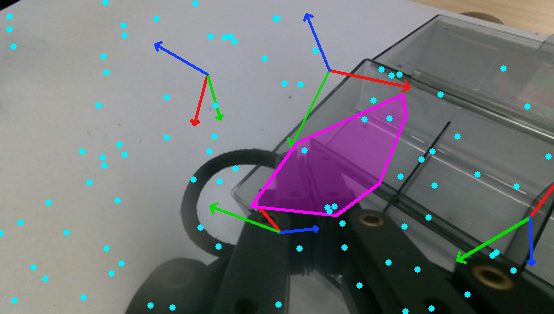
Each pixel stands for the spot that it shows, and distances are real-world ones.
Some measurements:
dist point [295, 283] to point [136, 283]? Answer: Roughly 9.6cm in a straight line.
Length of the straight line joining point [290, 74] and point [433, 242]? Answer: Somewhere around 16.8cm.
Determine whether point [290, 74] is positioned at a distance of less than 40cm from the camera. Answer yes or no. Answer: Yes
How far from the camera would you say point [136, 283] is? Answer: Roughly 17.0cm.
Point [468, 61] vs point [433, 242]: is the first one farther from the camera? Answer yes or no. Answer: Yes
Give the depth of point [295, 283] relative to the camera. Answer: Its depth is about 15.7cm.
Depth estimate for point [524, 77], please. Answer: Estimated at 20.8cm.
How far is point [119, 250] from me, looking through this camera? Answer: That's 18.3cm.
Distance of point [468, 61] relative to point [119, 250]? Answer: 29.1cm
